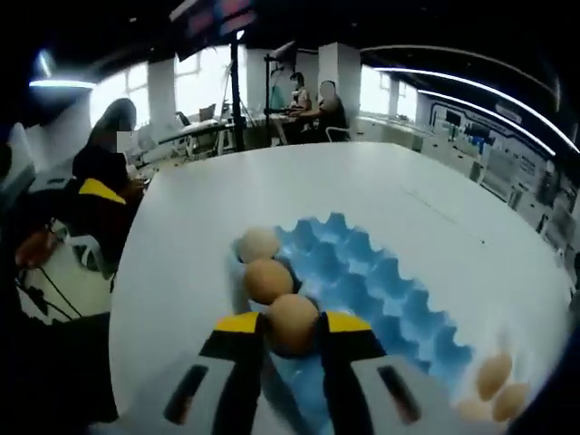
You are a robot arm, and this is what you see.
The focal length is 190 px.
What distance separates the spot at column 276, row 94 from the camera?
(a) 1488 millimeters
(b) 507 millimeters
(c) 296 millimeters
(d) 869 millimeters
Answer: a
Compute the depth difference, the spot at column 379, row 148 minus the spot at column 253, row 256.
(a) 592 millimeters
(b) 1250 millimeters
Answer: a
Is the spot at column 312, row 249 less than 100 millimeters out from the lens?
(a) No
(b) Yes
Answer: a
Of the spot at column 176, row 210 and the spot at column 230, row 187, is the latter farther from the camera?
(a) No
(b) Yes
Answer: b
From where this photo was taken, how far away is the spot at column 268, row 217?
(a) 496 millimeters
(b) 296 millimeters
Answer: b
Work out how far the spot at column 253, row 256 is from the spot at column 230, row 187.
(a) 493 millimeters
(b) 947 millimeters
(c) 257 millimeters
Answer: c
